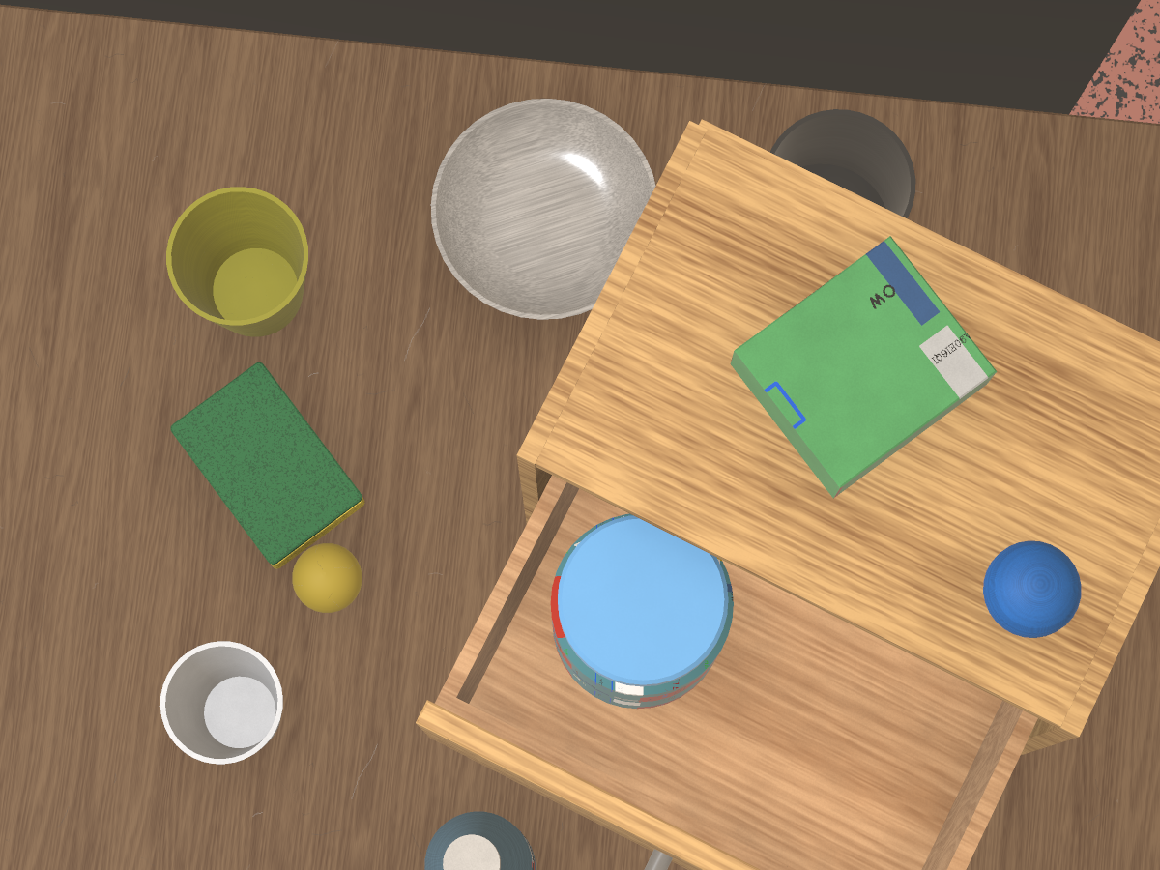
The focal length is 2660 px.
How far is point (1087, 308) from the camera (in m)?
1.26
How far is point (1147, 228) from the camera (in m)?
1.69
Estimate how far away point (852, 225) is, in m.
1.26
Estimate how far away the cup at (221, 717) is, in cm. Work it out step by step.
Physical size ≈ 7.2 cm
Endpoints: (221, 641), (221, 763)
Size in the image = 763 - 641 = 122 px
Depth = focal length · physical size / size in the image = 2660 · 7.2 / 122 = 157.0 cm
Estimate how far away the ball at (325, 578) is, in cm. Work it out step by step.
Physical size ≈ 4.2 cm
Endpoints: (302, 602), (351, 553)
Size in the image = √((351 - 302)² + (602 - 553)²) = 69 px
Depth = focal length · physical size / size in the image = 2660 · 4.2 / 69 = 161.9 cm
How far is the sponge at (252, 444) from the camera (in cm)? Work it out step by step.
Physical size ≈ 11.2 cm
Endpoints: (214, 393), (321, 537)
Size in the image = √((321 - 214)² + (537 - 393)²) = 179 px
Depth = focal length · physical size / size in the image = 2660 · 11.2 / 179 = 166.4 cm
